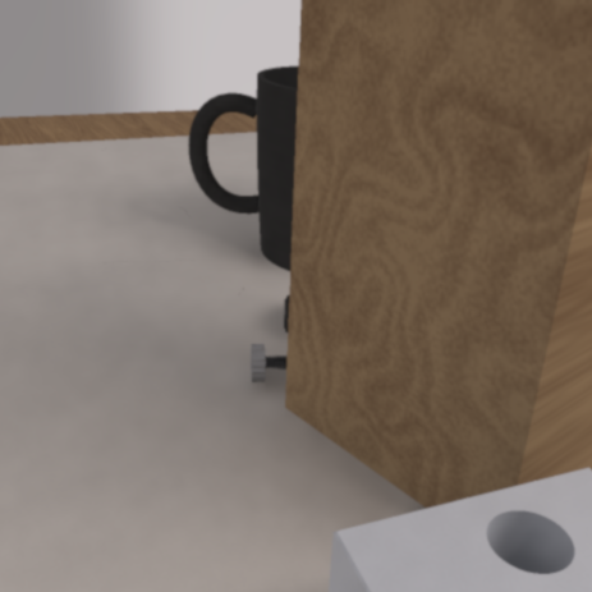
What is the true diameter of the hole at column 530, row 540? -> about 2 cm
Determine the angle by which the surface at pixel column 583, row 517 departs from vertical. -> about 90°
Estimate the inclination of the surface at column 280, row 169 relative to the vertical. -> about 2°
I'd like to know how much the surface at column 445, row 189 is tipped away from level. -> about 90°
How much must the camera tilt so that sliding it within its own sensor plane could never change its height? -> about 65°
